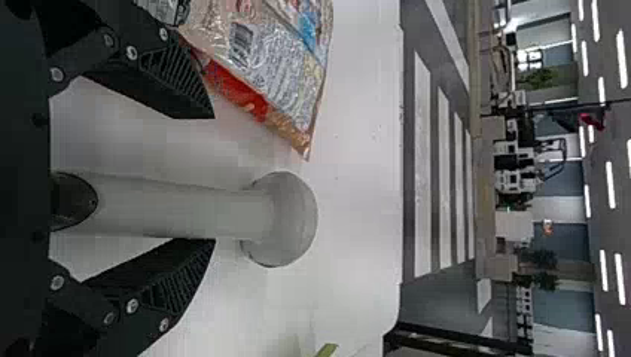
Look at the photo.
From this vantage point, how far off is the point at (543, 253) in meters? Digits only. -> 12.37
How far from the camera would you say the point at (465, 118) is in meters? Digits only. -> 5.58
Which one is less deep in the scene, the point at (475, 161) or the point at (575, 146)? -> point at (475, 161)
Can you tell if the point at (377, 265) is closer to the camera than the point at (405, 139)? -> Yes.
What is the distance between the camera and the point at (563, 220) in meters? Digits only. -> 12.30
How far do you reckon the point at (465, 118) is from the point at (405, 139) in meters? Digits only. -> 3.27
